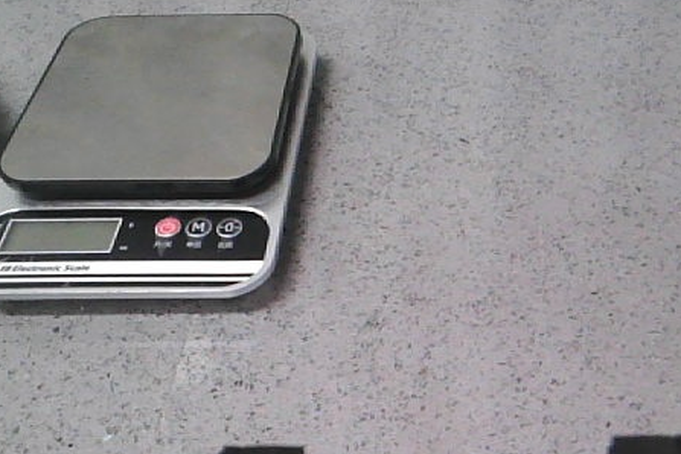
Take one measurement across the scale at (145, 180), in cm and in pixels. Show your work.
Physical size: about 14.1 cm
Opposite edges: (2, 157), (296, 157)
Size in the image = 296 - 2 = 294 px
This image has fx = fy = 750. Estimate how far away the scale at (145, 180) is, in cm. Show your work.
Depth = focal length * physical size / size in the image = 750 * 14.1 / 294 = 36.0 cm
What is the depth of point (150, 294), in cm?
34.1
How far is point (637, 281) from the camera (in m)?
0.358
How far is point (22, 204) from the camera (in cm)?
36.9
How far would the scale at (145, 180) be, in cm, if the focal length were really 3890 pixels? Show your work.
Depth = focal length * physical size / size in the image = 3890 * 14.1 / 294 = 186.6 cm
